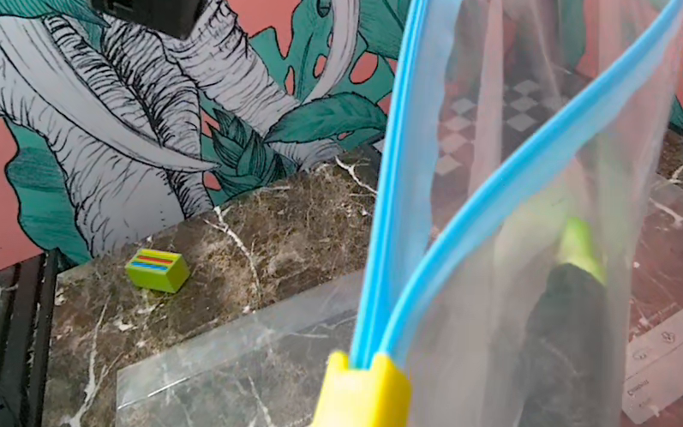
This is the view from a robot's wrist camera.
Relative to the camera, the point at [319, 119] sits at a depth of 78.4cm.
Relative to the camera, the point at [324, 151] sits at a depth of 81.2cm.
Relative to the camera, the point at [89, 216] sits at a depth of 75.5cm.
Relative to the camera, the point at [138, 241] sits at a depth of 72.9cm.
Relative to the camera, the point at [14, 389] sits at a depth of 60.3cm.
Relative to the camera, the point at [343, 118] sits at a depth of 79.2cm.
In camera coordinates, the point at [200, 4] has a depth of 14.7cm.
